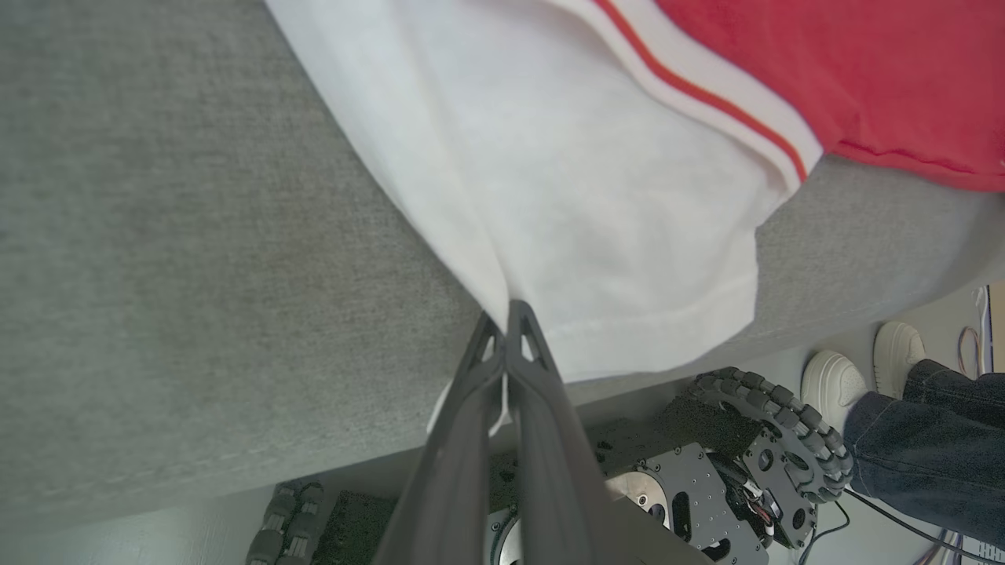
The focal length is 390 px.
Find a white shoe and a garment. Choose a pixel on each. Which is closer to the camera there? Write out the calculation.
White shoe: at (835, 387), depth ≈ 73.2 cm
Garment: at (587, 202), depth ≈ 9.8 cm
Comparison: 9.8 < 73.2
Closer to the camera: garment
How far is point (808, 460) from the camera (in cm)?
44.0
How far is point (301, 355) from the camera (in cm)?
9.4
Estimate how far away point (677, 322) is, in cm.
12.8
